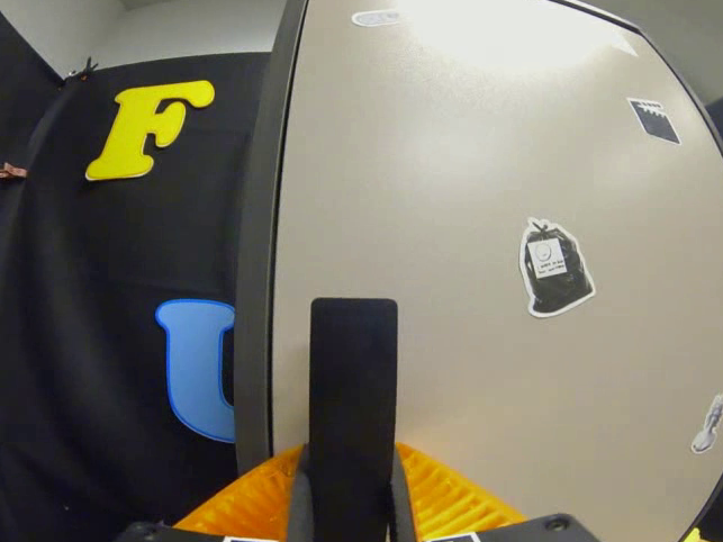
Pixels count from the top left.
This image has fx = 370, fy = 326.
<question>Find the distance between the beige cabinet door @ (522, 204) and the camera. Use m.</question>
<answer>Roughly 0.165 m from the viewpoint.</answer>
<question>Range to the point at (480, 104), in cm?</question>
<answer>Somewhere near 17.9 cm.</answer>
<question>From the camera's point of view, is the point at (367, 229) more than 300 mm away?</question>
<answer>no</answer>
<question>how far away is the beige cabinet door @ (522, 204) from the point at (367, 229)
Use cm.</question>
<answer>They're about 8.0 cm apart.</answer>
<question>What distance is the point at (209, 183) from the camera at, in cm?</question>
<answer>Somewhere near 64.2 cm.</answer>
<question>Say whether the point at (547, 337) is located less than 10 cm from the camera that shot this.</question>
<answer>no</answer>
